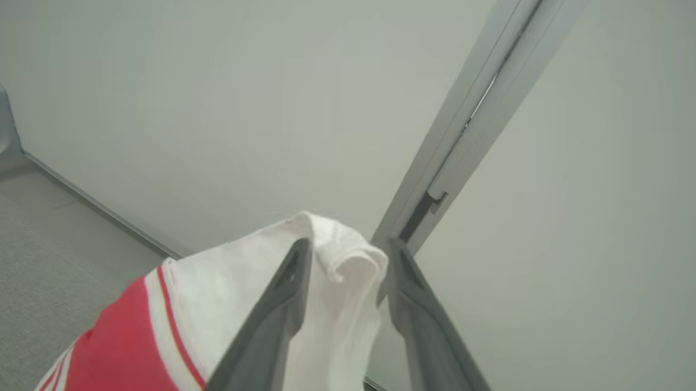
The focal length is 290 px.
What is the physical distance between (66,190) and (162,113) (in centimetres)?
45.7

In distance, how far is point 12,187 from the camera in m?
0.679

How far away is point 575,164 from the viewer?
315mm

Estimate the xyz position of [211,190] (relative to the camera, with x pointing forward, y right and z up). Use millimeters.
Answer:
(555, -263, 9)

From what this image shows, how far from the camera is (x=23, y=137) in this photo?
79.7 cm

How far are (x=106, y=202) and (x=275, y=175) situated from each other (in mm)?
546

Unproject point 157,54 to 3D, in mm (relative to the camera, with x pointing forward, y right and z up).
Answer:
(498, -323, 239)

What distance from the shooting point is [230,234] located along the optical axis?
576 mm

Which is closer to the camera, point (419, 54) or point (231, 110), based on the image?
point (419, 54)

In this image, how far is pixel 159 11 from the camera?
0.467 meters

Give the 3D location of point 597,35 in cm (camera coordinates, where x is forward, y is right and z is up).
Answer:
(27.8, 23.1, 14.9)

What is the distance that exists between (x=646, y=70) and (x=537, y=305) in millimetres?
281

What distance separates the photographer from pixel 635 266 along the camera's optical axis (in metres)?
0.318

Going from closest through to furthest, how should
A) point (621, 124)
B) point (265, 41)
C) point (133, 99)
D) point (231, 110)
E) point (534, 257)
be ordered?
point (621, 124)
point (534, 257)
point (265, 41)
point (231, 110)
point (133, 99)

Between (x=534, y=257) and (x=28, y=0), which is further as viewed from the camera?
(x=28, y=0)

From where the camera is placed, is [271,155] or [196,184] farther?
[196,184]

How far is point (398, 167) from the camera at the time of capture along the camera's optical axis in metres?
0.398

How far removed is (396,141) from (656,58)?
255mm

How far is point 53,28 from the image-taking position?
58.1 cm

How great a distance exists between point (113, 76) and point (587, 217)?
0.797 m

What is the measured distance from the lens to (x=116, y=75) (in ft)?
1.813

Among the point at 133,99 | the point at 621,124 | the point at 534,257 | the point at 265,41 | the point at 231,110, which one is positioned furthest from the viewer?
the point at 133,99

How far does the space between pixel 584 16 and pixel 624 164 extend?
14.8 cm
